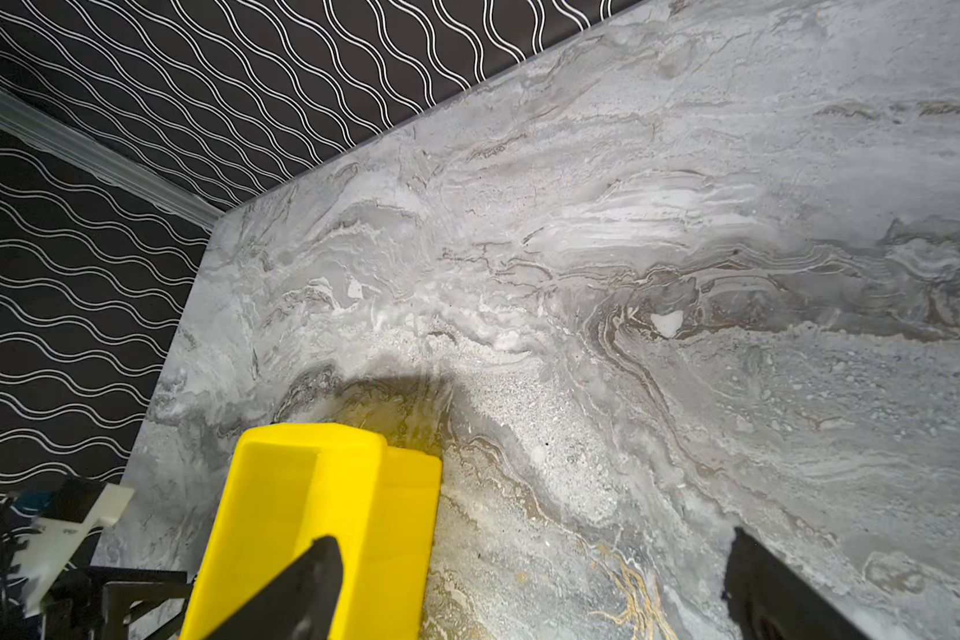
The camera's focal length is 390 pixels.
(1) The bright yellow plastic bin at (318, 480), left of the hand or right of it?
Solution: Left.
(2) How deep is the bright yellow plastic bin at (318, 480) relative to the fingertips, in the gripper's pointing direction?
Solution: Something like 214 millimeters.
